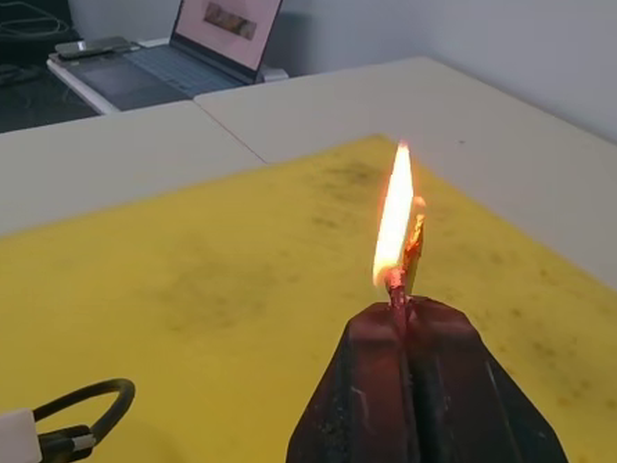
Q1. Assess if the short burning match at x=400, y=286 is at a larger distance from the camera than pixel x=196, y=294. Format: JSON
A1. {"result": false}

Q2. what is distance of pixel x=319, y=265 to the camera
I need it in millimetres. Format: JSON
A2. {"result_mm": 371}

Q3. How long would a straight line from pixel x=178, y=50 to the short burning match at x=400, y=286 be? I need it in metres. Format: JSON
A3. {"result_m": 1.153}

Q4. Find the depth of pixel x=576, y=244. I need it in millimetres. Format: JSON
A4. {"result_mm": 420}

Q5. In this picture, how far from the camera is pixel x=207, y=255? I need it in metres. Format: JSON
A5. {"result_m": 0.377}

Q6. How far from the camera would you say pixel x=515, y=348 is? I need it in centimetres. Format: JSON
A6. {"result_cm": 31.2}

